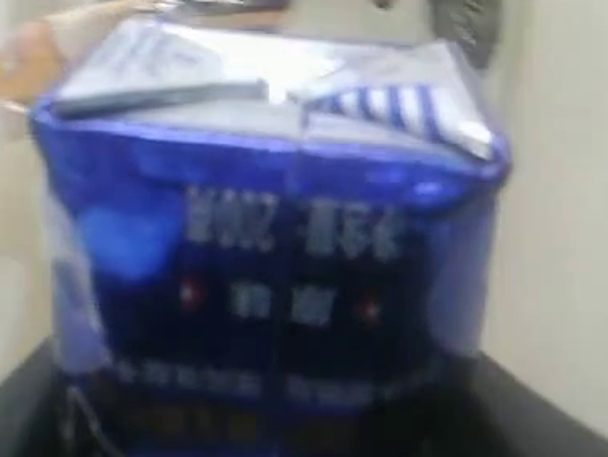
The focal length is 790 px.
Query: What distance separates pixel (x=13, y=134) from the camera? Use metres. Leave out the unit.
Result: 0.46
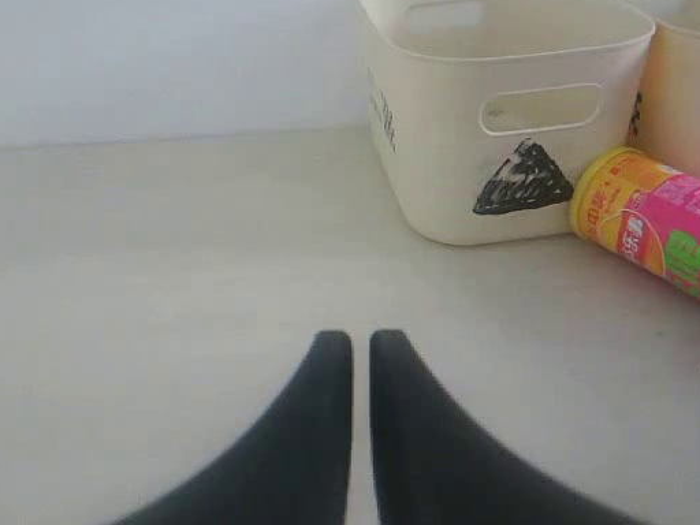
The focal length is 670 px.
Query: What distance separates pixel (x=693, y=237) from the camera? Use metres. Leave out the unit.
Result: 0.40
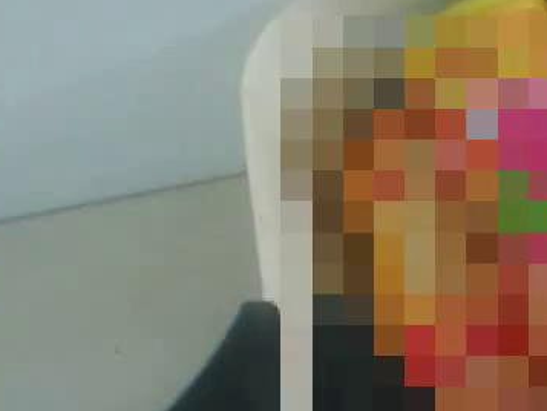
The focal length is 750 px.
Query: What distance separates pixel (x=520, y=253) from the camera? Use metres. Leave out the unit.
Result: 0.30
